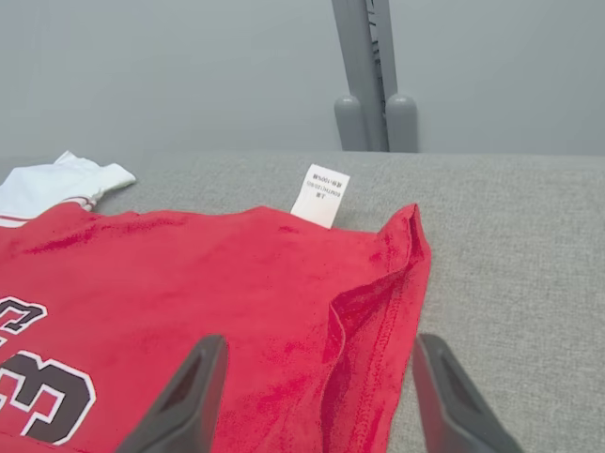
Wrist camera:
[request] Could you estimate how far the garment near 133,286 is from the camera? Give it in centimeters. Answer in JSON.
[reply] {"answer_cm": 26.5}
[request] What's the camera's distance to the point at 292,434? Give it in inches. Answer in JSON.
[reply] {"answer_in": 6.4}
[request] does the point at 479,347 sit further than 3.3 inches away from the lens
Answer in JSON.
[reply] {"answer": true}
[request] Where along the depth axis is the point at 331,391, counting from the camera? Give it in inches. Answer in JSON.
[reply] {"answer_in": 7.2}
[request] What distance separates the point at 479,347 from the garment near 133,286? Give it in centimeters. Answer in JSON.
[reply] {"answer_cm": 18.9}
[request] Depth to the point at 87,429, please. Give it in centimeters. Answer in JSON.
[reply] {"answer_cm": 20.8}
